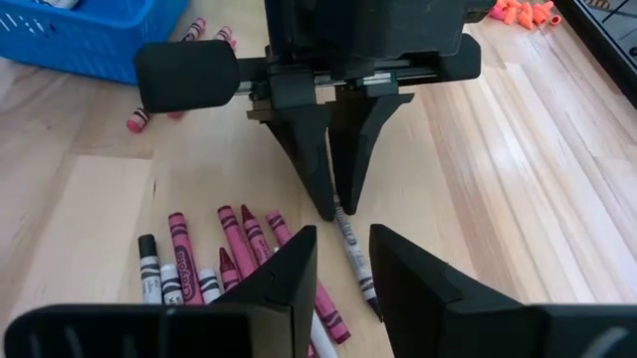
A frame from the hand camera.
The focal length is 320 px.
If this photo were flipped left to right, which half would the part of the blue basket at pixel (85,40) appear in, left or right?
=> Right.
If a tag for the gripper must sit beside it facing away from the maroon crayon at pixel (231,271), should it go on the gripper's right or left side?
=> Right.
